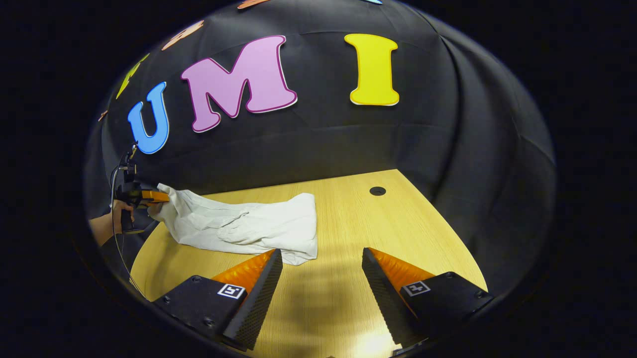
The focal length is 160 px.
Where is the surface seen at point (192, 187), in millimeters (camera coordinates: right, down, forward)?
(-594, 25, 573)

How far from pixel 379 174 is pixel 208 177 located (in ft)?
2.32

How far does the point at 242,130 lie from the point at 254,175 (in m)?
0.21

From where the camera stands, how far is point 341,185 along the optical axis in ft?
1.87

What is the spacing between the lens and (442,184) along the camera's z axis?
52.3 centimetres

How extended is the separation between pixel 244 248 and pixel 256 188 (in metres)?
0.34

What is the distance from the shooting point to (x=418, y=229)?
0.32 metres

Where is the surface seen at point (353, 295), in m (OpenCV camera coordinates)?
(0.061, 0.233, 0.219)

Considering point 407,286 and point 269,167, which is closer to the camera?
point 407,286

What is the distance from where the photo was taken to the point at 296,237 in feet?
1.16

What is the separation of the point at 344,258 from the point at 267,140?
44.5cm

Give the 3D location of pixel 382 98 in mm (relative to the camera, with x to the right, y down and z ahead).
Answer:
(206, -317, 426)

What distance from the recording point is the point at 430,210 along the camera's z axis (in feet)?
1.20

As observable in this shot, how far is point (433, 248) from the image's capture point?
0.850 ft

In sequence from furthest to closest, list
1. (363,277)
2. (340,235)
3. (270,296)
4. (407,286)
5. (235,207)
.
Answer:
(235,207)
(340,235)
(363,277)
(270,296)
(407,286)

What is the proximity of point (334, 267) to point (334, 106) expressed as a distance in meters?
0.49

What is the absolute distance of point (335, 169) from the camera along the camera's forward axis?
591 mm

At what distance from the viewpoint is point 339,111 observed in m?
0.45

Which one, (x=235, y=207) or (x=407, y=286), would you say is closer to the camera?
(x=407, y=286)

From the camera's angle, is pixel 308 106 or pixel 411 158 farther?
pixel 411 158

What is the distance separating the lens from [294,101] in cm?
41.7

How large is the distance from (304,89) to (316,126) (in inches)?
5.61

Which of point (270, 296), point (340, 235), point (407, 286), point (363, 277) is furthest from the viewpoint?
point (340, 235)
